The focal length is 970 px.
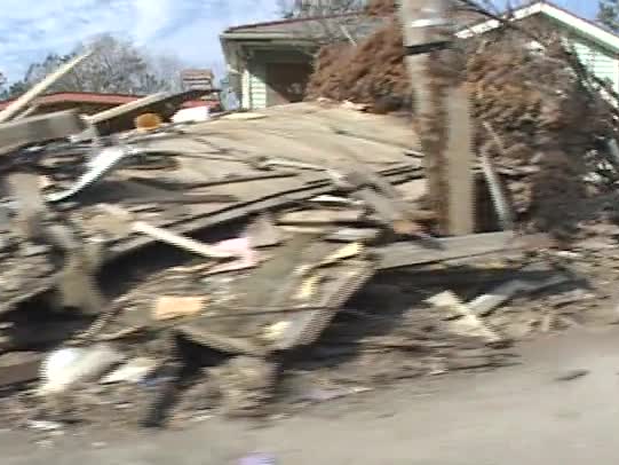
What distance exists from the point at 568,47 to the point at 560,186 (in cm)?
200

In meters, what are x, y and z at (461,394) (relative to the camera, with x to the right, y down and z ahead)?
(0.91, 0.96, 5.78)

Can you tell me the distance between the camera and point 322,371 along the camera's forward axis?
614 cm

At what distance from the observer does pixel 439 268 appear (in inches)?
286

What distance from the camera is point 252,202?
7357mm

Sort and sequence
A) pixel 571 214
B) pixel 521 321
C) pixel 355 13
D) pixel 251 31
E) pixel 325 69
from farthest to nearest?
1. pixel 251 31
2. pixel 355 13
3. pixel 325 69
4. pixel 571 214
5. pixel 521 321

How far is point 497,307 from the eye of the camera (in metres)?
7.34

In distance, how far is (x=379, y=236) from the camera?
7081 mm

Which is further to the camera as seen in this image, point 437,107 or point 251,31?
point 251,31

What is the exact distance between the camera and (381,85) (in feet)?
36.4

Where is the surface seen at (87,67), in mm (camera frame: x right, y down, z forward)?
(-12065, -8988, 52982)

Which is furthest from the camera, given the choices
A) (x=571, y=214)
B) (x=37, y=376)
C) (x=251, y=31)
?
(x=251, y=31)

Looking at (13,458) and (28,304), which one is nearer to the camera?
(13,458)

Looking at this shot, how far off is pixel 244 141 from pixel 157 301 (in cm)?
316

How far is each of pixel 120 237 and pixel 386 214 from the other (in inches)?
77.8

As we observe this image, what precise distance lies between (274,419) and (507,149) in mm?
4985

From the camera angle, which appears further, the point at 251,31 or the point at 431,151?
the point at 251,31

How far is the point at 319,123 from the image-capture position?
10343 mm

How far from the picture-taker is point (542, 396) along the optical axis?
573 centimetres

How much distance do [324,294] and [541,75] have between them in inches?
184

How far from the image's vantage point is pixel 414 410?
18.1 feet

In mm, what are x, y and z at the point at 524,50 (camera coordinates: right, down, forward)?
(2227, -1877, 10038)

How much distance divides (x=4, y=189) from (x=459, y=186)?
357 centimetres
